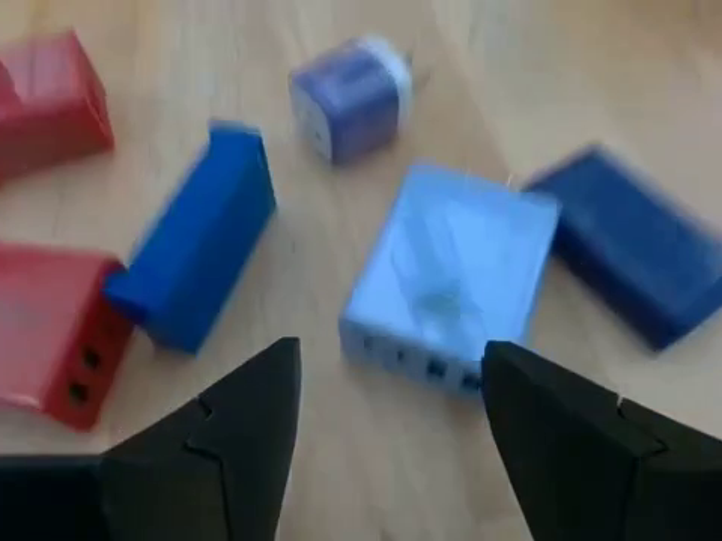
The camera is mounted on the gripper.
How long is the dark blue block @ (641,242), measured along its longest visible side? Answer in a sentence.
A ruler laid along the dark blue block @ (641,242) would read about 6.0 cm.
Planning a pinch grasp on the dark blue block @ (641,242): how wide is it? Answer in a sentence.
The span of the dark blue block @ (641,242) from edge to edge is 3.5 cm.
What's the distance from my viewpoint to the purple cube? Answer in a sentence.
From where the picture was taken, the purple cube is about 15.9 cm away.
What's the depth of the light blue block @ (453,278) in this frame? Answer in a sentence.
From where the picture was taken, the light blue block @ (453,278) is about 12.5 cm away.
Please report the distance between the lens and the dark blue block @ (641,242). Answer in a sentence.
Along the camera's viewing axis, the dark blue block @ (641,242) is 14.0 cm out.
